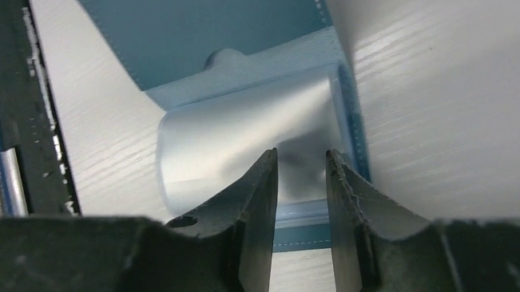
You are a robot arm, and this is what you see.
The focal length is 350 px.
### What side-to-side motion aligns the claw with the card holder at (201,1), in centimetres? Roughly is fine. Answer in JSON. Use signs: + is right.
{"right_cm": -4}

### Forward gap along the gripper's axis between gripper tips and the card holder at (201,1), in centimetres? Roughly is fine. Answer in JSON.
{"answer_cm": 5}

